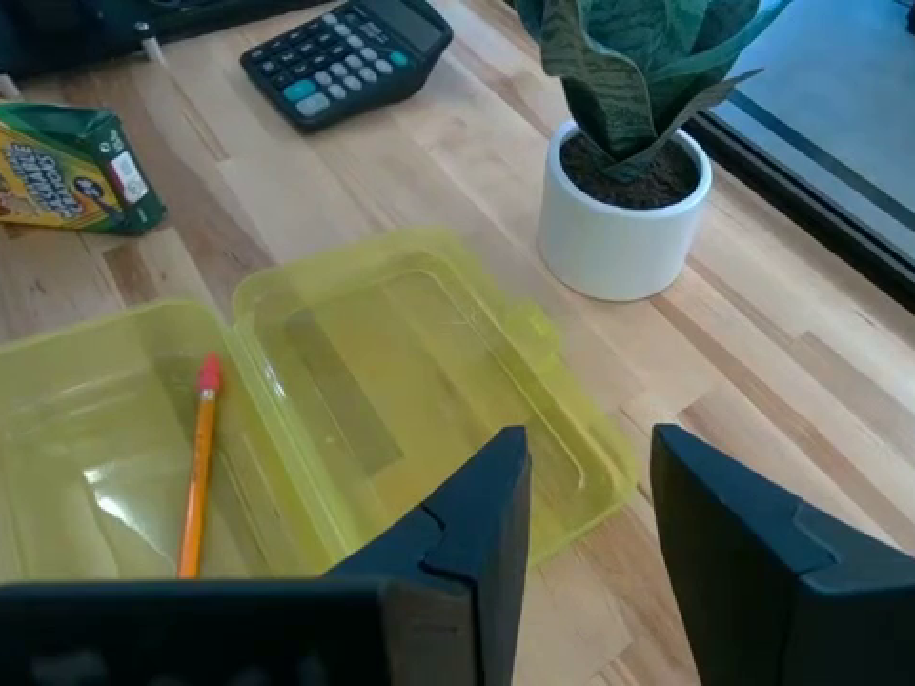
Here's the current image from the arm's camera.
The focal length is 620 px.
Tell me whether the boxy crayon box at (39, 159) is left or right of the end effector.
left
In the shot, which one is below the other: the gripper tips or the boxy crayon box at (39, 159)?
the gripper tips
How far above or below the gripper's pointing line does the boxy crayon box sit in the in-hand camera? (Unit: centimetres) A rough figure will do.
up 3
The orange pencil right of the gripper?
no
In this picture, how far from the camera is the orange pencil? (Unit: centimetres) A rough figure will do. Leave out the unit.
33
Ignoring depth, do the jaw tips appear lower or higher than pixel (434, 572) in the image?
higher
